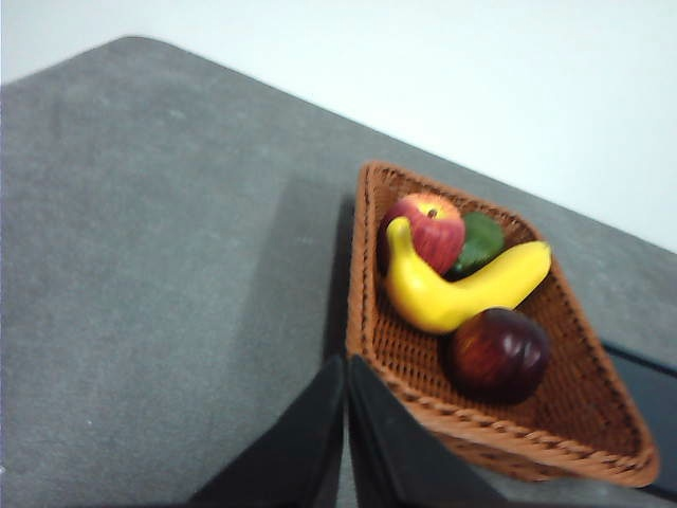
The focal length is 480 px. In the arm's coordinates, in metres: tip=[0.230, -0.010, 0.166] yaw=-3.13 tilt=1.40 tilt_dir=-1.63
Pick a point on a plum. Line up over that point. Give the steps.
Plum: pixel (496, 355)
Where the gripper would land: below the picture
Error right in the picture ≈ 0.130 m
Error up in the picture ≈ 0.135 m
Picture right, in the arm's axes = (cos(yaw), sin(yaw)) = (cos(-3.13), sin(-3.13)) = (-1.000, -0.012)
Picture up, in the arm's axes = (-sin(yaw), cos(yaw)) = (0.012, -1.000)
Move = error right × picture right + error up × picture up = 0.130 × (-1.000, -0.012) + 0.135 × (0.012, -1.000) = (-0.128, -0.137) m
Target = tip + move = (0.230, -0.010) + (-0.128, -0.137) = (0.102, -0.147) m
Length of the move = √((-0.128)² + (-0.137)²) = 0.187 m
Lined up already (within 0.02 m)? 0.187 ≥ 0.02, so no
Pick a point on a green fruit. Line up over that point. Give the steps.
Green fruit: pixel (481, 242)
Where the gripper would land: below the picture
Error right in the picture ≈ 0.151 m
Error up in the picture ≈ 0.271 m
Picture right, in the arm's axes = (cos(yaw), sin(yaw)) = (cos(-3.13), sin(-3.13)) = (-1.000, -0.012)
Picture up, in the arm's axes = (-sin(yaw), cos(yaw)) = (0.012, -1.000)
Move = error right × picture right + error up × picture up = 0.151 × (-1.000, -0.012) + 0.271 × (0.012, -1.000) = (-0.148, -0.273) m
Target = tip + move = (0.230, -0.010) + (-0.148, -0.273) = (0.082, -0.283) m
Length of the move = √((-0.148)² + (-0.273)²) = 0.311 m
Lined up already (within 0.02 m)? 0.311 ≥ 0.02, so no
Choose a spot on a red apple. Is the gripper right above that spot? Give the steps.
Red apple: pixel (427, 227)
Where the gripper would land: below the picture
Error right in the picture ≈ 0.088 m
Error up in the picture ≈ 0.237 m
Picture right, in the arm's axes = (cos(yaw), sin(yaw)) = (cos(-3.13), sin(-3.13)) = (-1.000, -0.012)
Picture up, in the arm's axes = (-sin(yaw), cos(yaw)) = (0.012, -1.000)
Move = error right × picture right + error up × picture up = 0.088 × (-1.000, -0.012) + 0.237 × (0.012, -1.000) = (-0.085, -0.238) m
Target = tip + move = (0.230, -0.010) + (-0.085, -0.238) = (0.145, -0.248) m
Length of the move = √((-0.085)² + (-0.238)²) = 0.253 m
Lined up (within 0.02 m)? 0.253 ≥ 0.02, so no
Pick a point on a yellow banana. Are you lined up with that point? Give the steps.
Yellow banana: pixel (454, 291)
Where the gripper would land: below the picture
Error right in the picture ≈ 0.111 m
Error up in the picture ≈ 0.191 m
Picture right, in the arm's axes = (cos(yaw), sin(yaw)) = (cos(-3.13), sin(-3.13)) = (-1.000, -0.012)
Picture up, in the arm's axes = (-sin(yaw), cos(yaw)) = (0.012, -1.000)
Move = error right × picture right + error up × picture up = 0.111 × (-1.000, -0.012) + 0.191 × (0.012, -1.000) = (-0.109, -0.192) m
Target = tip + move = (0.230, -0.010) + (-0.109, -0.192) = (0.121, -0.202) m
Length of the move = √((-0.109)² + (-0.192)²) = 0.221 m
Lined up (within 0.02 m)? 0.221 ≥ 0.02, so no
